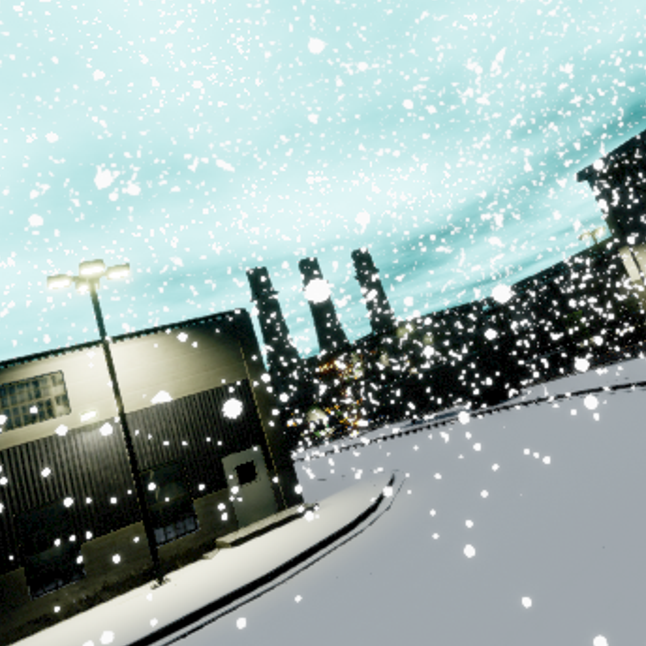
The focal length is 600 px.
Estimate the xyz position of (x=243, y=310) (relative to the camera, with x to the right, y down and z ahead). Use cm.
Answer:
(-302, -61, 2462)

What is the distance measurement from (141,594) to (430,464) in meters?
10.9

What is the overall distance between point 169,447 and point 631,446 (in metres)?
15.2

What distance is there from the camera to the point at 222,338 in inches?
952

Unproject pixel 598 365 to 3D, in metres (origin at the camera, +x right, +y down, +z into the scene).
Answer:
(18.95, 2.85, 39.70)

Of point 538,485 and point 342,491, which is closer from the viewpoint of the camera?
point 538,485

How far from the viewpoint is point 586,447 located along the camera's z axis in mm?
16153

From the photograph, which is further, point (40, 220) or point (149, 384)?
point (149, 384)

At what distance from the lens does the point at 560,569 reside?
8.72 metres

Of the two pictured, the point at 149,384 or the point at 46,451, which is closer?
the point at 46,451

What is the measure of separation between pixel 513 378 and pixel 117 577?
26175 mm

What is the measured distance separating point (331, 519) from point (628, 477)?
374 inches

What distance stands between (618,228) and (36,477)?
1803 inches

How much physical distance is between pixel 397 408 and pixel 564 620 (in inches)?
1700

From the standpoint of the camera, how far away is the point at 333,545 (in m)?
16.1

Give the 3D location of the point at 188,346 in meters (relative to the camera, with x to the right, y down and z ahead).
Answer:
(-4.85, 0.73, 23.63)

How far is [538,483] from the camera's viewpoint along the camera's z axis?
14.4 metres

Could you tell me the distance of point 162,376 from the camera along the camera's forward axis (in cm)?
2302

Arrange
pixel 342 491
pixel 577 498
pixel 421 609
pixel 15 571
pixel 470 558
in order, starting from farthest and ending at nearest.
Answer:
1. pixel 342 491
2. pixel 15 571
3. pixel 577 498
4. pixel 470 558
5. pixel 421 609

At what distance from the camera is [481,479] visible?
17424 millimetres

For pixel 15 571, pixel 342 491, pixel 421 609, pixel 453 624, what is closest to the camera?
pixel 453 624

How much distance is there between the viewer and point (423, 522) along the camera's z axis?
49.2 ft

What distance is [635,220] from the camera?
47.3 metres
